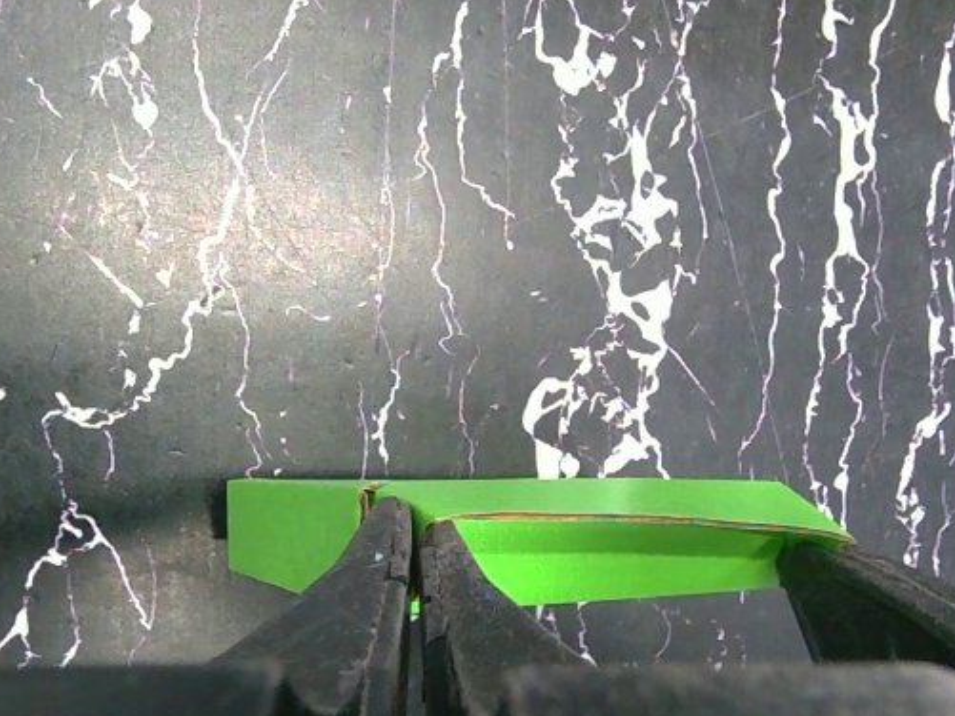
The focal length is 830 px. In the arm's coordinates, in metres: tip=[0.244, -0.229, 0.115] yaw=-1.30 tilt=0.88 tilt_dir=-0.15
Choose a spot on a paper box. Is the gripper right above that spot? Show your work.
Paper box: pixel (588, 545)
Where the gripper would land: (321, 484)
Offset right in the picture ≈ 0.047 m
Offset up in the picture ≈ -0.010 m
Picture right, in the arm's axes = (cos(yaw), sin(yaw)) = (cos(-1.30), sin(-1.30)) = (0.267, -0.964)
Picture up, in the arm's axes = (-sin(yaw), cos(yaw)) = (0.964, 0.267)
Move = offset right * picture right + offset up * picture up = 0.047 * (0.267, -0.964) + (-0.010) * (0.964, 0.267) = (0.003, -0.048) m
New position = tip + move = (0.244, -0.229) + (0.003, -0.048) = (0.247, -0.277) m
Length of the move = sqrt(0.003^2 + (-0.048)^2) = 0.048 m
Lined up (within 0.02 m)? 0.048 >= 0.02, so no
